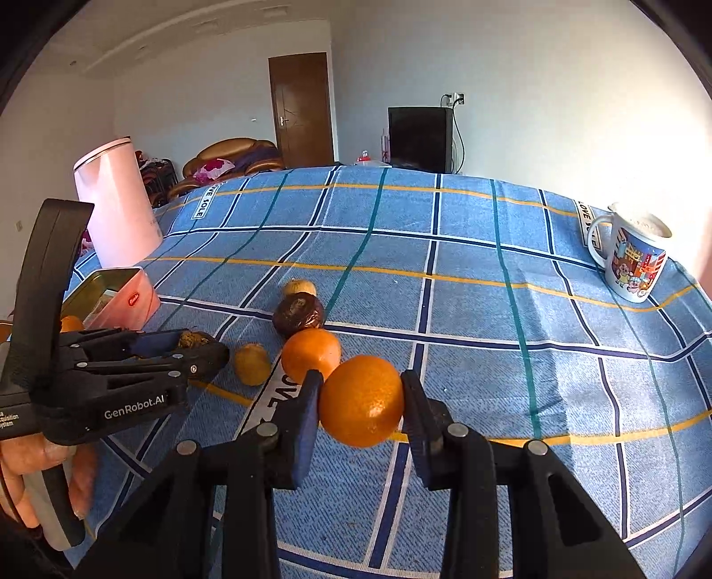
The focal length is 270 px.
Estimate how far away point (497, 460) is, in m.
0.064
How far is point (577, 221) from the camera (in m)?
0.279
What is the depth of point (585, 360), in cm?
15.5
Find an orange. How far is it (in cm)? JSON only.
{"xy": [362, 394], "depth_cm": 10.0}
